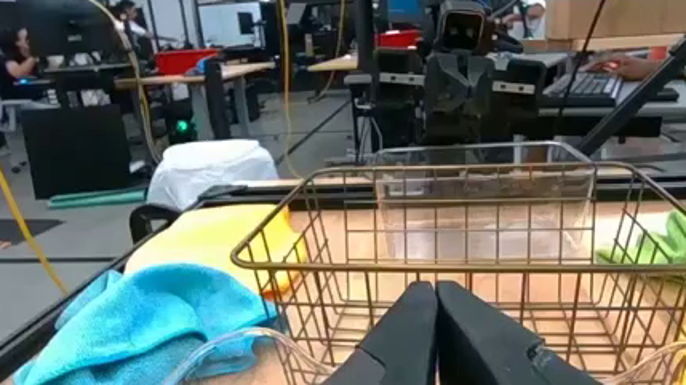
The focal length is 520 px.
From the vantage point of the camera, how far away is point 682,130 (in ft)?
3.359

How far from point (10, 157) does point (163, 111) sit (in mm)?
1958

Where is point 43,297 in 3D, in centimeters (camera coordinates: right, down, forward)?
(-147.6, 52.9, 266.1)

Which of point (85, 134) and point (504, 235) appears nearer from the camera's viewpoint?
point (504, 235)

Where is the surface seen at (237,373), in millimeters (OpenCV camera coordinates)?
(-81, 141, 404)

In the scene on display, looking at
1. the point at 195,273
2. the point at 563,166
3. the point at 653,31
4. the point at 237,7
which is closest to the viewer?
the point at 195,273

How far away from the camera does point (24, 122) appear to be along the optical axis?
425.1cm

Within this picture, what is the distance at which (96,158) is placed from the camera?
4.362 metres

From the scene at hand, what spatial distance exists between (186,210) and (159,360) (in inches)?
16.25

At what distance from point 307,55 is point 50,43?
8.088 ft

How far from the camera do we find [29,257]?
3.205 meters

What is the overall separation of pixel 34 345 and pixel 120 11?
4.750 metres

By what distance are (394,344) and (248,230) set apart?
1.933ft

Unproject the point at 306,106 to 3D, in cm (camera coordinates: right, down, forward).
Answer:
(-43.8, -106.7, 661.3)

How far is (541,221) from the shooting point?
0.556 meters

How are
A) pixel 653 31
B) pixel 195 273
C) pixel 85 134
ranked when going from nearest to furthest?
pixel 195 273
pixel 653 31
pixel 85 134

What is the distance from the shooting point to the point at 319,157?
4.712 meters

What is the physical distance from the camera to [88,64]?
4.460 meters

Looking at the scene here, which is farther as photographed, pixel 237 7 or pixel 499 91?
pixel 237 7

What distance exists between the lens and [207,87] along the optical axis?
4446 millimetres

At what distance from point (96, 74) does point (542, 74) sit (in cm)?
451.6

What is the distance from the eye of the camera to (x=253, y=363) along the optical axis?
0.405m

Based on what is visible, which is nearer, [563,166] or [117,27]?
[563,166]
